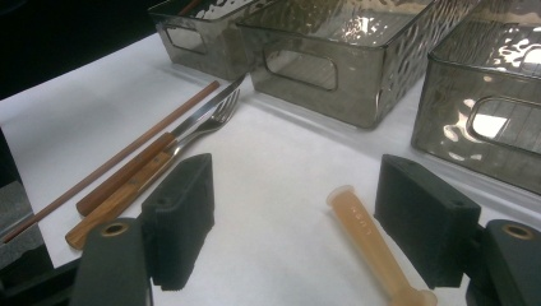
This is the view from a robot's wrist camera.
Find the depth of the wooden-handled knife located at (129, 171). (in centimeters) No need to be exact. It's about 24 centimeters away.
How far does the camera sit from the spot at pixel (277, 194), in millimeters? Roughly 213 millimeters.
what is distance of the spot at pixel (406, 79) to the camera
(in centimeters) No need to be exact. It's roughly 25 centimeters from the lens.
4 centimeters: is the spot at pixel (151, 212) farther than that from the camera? Yes
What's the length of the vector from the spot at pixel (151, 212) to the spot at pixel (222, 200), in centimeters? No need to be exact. They're about 15 centimeters apart.
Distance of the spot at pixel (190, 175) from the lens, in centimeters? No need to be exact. I'd estimate 8 centimeters.
